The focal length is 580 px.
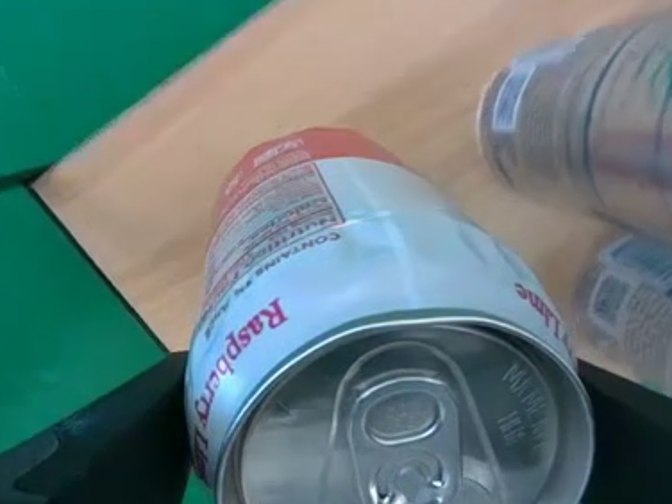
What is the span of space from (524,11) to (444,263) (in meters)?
0.141

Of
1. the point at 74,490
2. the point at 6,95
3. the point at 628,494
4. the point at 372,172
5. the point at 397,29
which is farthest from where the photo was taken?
the point at 6,95

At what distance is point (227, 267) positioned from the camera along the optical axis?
97mm

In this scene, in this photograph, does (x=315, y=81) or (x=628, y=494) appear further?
(x=315, y=81)

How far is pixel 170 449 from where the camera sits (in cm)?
8.6

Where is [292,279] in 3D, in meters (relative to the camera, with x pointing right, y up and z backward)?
(-0.006, -0.004, -0.083)

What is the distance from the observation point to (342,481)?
0.285 feet

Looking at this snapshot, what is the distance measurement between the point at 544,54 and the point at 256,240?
0.388 feet

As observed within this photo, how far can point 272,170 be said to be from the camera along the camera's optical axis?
12.8 centimetres

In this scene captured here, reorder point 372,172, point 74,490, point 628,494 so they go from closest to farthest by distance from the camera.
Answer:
point 74,490 < point 628,494 < point 372,172

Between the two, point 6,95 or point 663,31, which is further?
point 6,95

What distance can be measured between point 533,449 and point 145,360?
202 millimetres

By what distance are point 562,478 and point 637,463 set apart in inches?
0.53

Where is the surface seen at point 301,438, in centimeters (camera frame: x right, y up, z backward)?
(-0.5, -2.8, -8.4)

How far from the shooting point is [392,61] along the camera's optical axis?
19.1 cm

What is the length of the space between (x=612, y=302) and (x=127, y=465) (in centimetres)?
17.0

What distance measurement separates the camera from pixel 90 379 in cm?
25.4

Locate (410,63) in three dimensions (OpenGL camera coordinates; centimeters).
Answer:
(2.4, 6.1, -19.2)

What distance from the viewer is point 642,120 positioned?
0.112 metres

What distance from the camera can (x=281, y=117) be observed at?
192mm

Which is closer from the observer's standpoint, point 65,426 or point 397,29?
point 65,426

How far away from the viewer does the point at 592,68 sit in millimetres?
135

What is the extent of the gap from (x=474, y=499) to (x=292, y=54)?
14.5 centimetres
